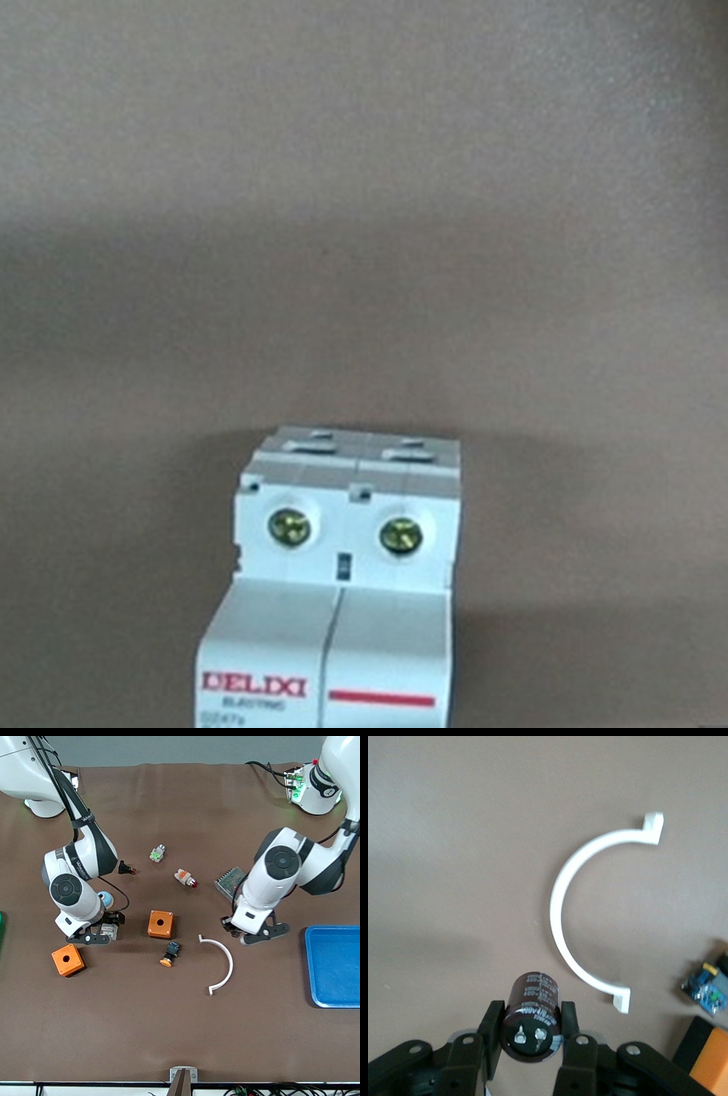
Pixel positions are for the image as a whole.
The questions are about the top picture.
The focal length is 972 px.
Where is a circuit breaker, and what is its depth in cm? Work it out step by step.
Pixel: (324, 669)
Edges: (197, 682), (450, 698)
Apparent size = √((450 − 197)² + (698 − 682)²) = 254 px
True size ≈ 3.6 cm
Depth = focal length × true size / apparent size = 972 × 3.6 / 254 = 13.8 cm
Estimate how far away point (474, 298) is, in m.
0.188
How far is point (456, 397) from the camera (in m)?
0.192
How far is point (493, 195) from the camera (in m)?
0.183
